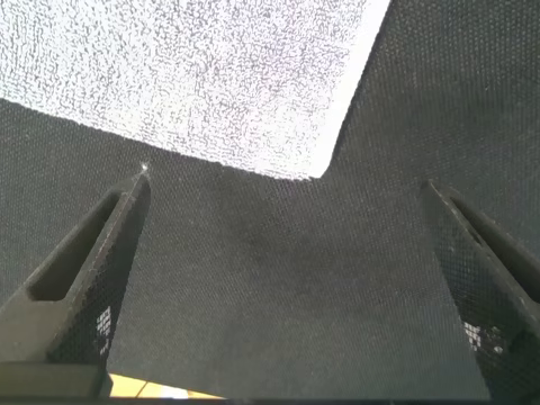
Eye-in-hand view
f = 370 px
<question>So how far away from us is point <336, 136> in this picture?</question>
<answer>15.7 cm</answer>
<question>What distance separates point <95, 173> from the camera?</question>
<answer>16.9 cm</answer>
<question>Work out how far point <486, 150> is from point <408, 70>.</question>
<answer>5.3 cm</answer>
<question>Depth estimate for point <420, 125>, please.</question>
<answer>15.9 cm</answer>
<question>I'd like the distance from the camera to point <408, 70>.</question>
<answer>14.8 cm</answer>
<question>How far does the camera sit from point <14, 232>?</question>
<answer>18.4 cm</answer>
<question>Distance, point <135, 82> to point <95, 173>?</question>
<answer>5.1 cm</answer>
